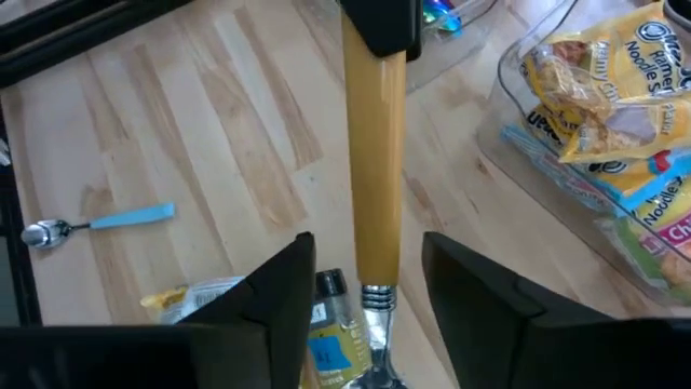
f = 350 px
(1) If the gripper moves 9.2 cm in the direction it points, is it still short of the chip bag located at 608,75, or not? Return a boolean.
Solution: true
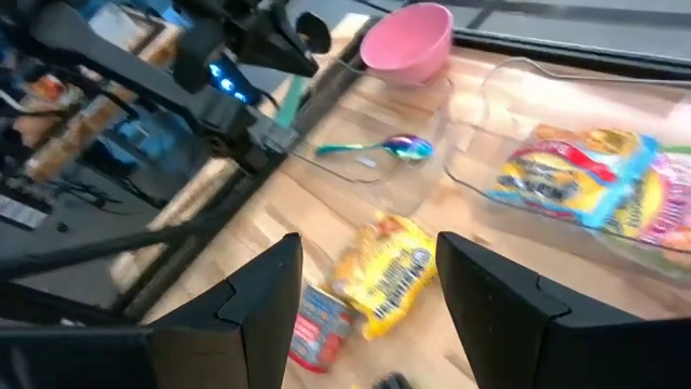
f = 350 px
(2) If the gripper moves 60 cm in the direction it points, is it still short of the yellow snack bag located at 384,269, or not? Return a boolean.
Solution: false
